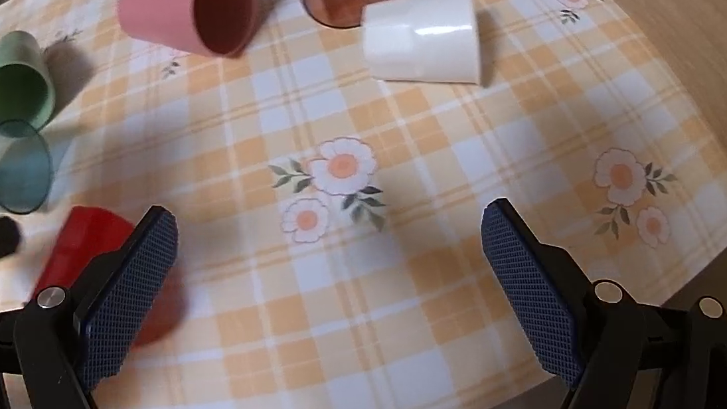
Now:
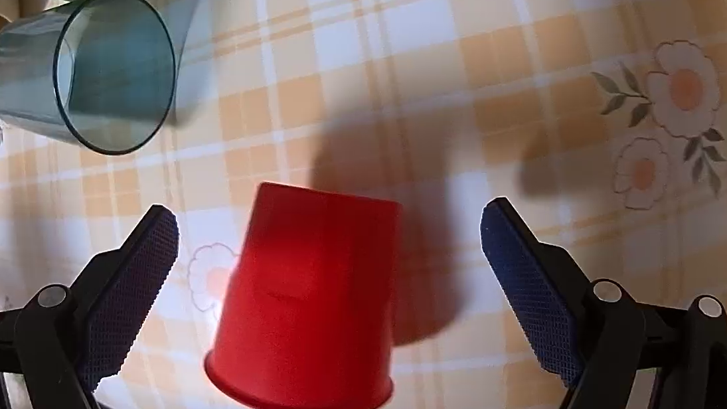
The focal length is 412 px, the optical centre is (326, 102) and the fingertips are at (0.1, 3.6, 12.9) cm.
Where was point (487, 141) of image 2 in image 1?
[202, 210]
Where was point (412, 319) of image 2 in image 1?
[156, 323]
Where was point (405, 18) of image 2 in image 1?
[168, 149]
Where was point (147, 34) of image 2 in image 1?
[37, 152]
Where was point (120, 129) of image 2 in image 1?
[13, 208]
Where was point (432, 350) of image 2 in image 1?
[172, 346]
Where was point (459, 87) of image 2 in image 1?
[190, 182]
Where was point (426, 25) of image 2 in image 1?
[177, 152]
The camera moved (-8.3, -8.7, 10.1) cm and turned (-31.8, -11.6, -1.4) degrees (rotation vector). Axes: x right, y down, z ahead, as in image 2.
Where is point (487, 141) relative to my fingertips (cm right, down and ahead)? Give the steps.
Same point in image 1: (202, 210)
Lens distortion: too large to triangulate
Estimated depth ≈ 14.0 cm
Right of the camera ≈ 5.8 cm
Down from the camera ≈ 1.4 cm
Offset = (right, down, depth) - fingertips = (5.8, 1.4, 14.0) - (0.1, 3.6, 12.9) = (5.7, -2.2, 1.1) cm
Between the fingers? no
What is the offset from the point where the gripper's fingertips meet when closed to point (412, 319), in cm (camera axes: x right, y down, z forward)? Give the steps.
Same point in image 1: (156, 323)
Lens distortion: too large to triangulate
Estimated depth ≈ 14.0 cm
Right of the camera ≈ 3.3 cm
Down from the camera ≈ 8.3 cm
Offset = (right, down, depth) - fingertips = (3.3, 8.3, 14.0) - (0.1, 3.6, 12.9) = (3.2, 4.7, 1.1) cm
Between the fingers? no
